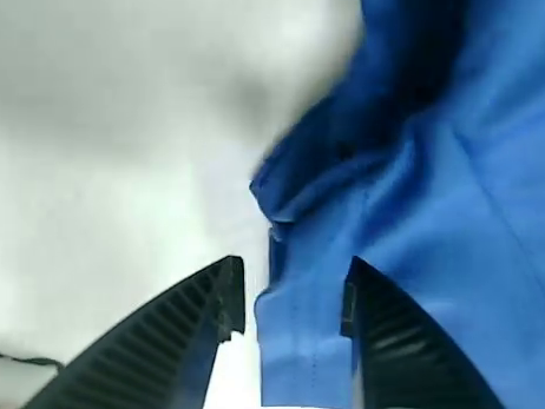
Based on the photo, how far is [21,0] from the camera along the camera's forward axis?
124 millimetres

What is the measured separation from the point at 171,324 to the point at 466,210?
8.1 cm

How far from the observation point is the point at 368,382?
89 millimetres

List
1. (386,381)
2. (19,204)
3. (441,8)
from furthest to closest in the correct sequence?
1. (19,204)
2. (441,8)
3. (386,381)

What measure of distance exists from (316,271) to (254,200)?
26mm

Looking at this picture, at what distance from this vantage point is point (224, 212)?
0.491ft

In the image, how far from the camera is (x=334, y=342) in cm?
16.5

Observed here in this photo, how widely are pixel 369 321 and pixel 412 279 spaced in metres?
0.05

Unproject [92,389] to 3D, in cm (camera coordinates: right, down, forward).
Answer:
(-2.9, 3.0, 8.7)

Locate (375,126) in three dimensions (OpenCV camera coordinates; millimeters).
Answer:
(25, -19, 130)

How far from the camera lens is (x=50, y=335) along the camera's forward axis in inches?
6.93

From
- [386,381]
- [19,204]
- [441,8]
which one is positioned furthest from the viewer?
[19,204]

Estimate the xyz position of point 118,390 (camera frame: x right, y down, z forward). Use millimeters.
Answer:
(-25, 30, 87)

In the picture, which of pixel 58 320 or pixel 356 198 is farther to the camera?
pixel 58 320

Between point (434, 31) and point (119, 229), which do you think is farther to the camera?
point (119, 229)

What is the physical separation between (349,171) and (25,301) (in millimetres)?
111

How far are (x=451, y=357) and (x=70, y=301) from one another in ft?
0.40

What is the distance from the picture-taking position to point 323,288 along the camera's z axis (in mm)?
152

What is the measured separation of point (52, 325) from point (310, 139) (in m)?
0.11

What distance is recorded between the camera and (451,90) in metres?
0.12

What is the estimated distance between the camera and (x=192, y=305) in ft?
0.36

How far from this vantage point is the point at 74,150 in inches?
5.61

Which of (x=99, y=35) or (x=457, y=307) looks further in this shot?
(x=457, y=307)
